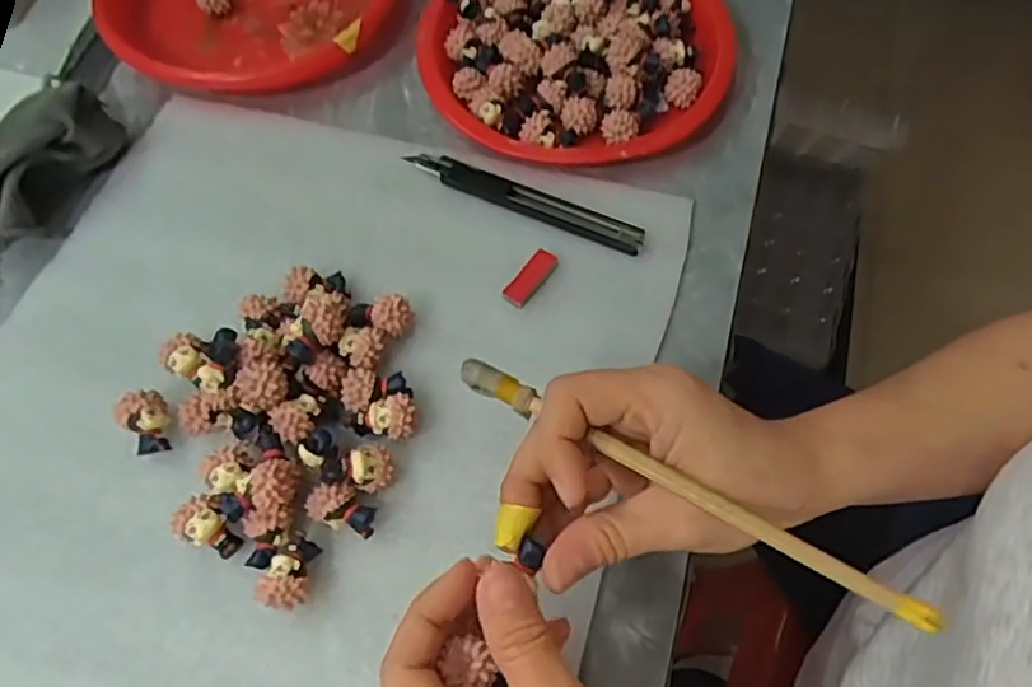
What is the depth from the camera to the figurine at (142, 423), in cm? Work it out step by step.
Edges: (143, 389), (142, 456)
True size across the line of sight ≈ 3.1 cm
Apparent size = √((143 − 142)² + (456 − 389)²) = 67 px
Focal length ≈ 730 px
Distance = focal length × true size / apparent size = 730 × 3.1 / 67 = 33.8 cm
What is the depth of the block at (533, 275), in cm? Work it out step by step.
Edges: (552, 253), (508, 303)
True size across the line of sight ≈ 3.4 cm
Apparent size = √((552 − 508)² + (303 − 253)²) = 67 px
Distance = focal length × true size / apparent size = 730 × 3.4 / 67 = 37.0 cm
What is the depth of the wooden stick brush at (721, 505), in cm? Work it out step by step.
Edges: (459, 368), (938, 633)
True size across the line of sight ≈ 18.7 cm
Apparent size = √((938 − 459)² + (633 − 368)²) = 547 px
Distance = focal length × true size / apparent size = 730 × 18.7 / 547 = 25.0 cm
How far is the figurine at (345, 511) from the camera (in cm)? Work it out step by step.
Edges: (309, 493), (375, 516)
True size across the line of sight ≈ 3.0 cm
Apparent size = √((375 − 309)² + (516 − 493)²) = 70 px
Distance = focal length × true size / apparent size = 730 × 3.0 / 70 = 31.3 cm
